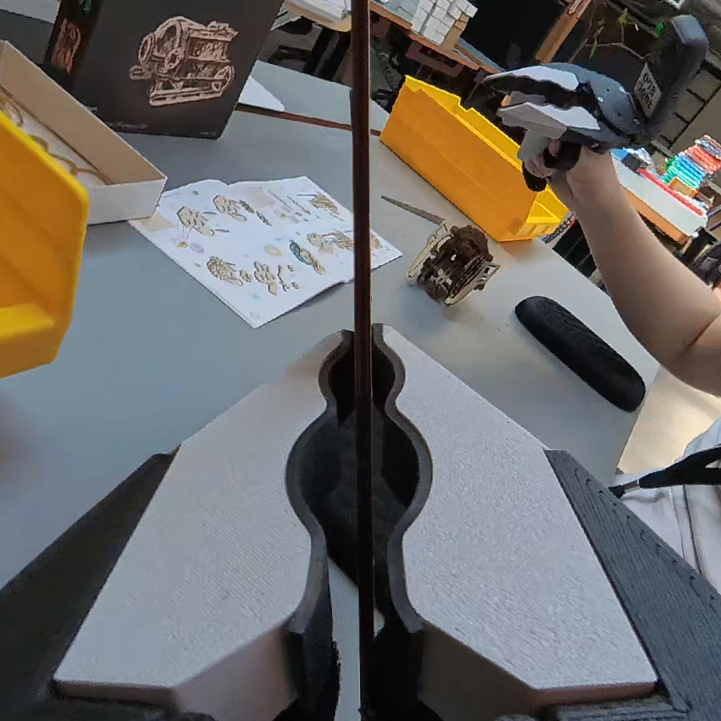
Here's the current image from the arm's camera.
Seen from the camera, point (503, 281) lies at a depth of 833 mm.
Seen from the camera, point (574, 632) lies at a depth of 68 mm.
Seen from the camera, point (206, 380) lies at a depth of 365 mm.
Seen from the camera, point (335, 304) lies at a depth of 527 mm.
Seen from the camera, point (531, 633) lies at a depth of 68 mm.
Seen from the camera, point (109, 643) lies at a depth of 68 mm.
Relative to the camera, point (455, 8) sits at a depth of 3746 mm.
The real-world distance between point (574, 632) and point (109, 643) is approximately 51 mm.
